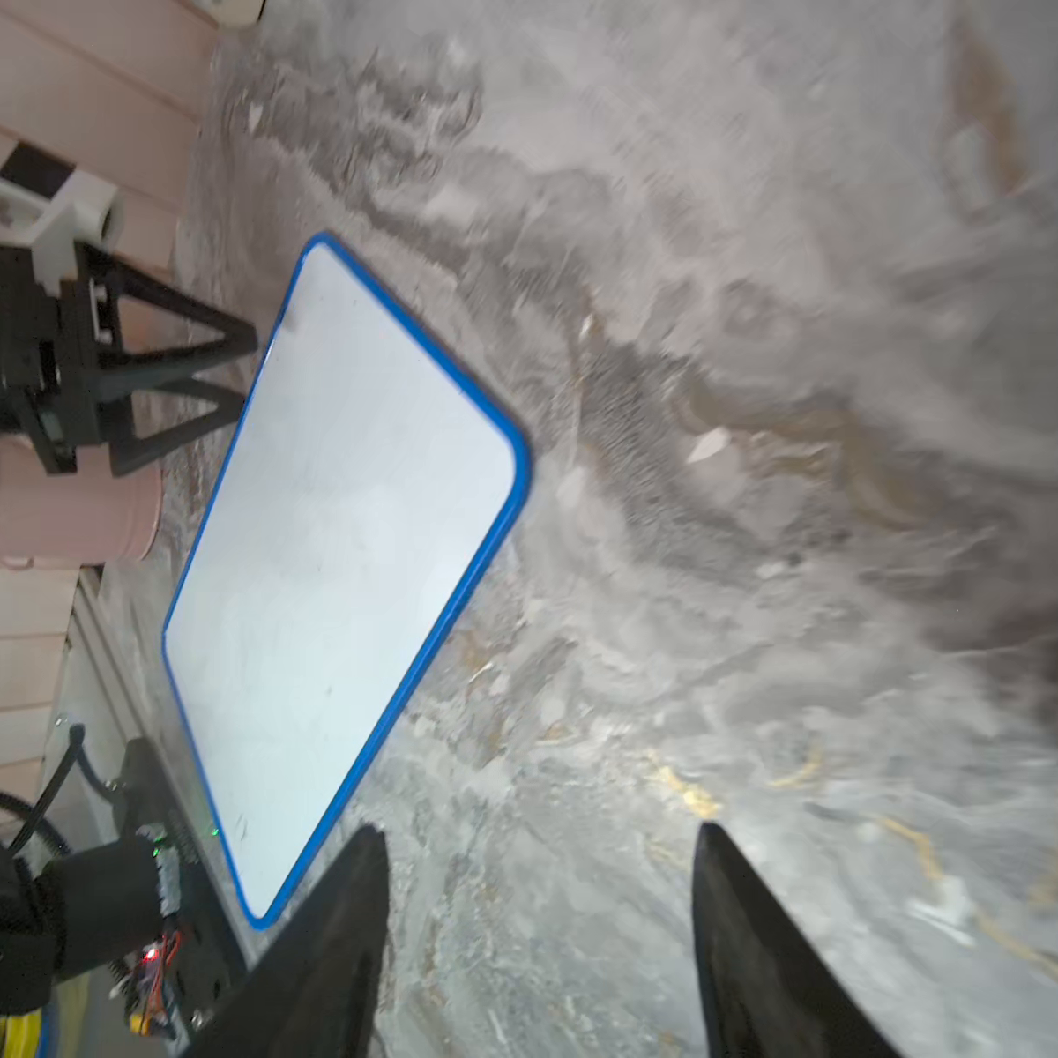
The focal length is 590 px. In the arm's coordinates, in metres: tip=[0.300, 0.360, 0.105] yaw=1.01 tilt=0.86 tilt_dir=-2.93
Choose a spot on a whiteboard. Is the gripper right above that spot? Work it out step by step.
Whiteboard: pixel (374, 482)
Where the gripper would land: (546, 858)
Error right in the image ≈ -0.177 m
Error up in the image ≈ 0.087 m
Image right, in the arm's axes = (cos(yaw), sin(yaw)) = (cos(1.01), sin(1.01)) = (0.532, 0.847)
Image up, in the arm's axes = (-sin(yaw), cos(yaw)) = (-0.847, 0.532)
Move = error right × image right + error up × image up = -0.177 × (0.532, 0.847) + 0.087 × (-0.847, 0.532) = (-0.168, -0.104) m
New position = tip + move = (0.300, 0.360) + (-0.168, -0.104) = (0.132, 0.256) m
Length of the move = √((-0.168)² + (-0.104)²) = 0.198 m
Lined up (within 0.02 m)? 0.198 ≥ 0.02, so no
